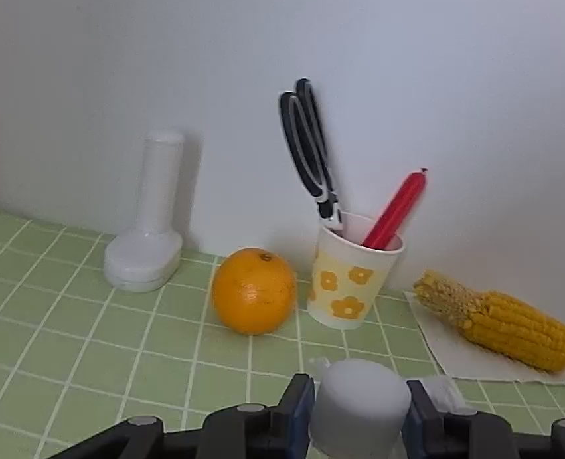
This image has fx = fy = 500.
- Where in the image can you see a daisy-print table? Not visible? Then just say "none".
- none
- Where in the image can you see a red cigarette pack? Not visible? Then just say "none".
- none
- Camera distance of the point at column 85, row 41 in cm? A rough figure will do.
- 40 cm
- Find the flowered paper cup and give the pixel. Not visible? Then just say "none".
- column 352, row 277
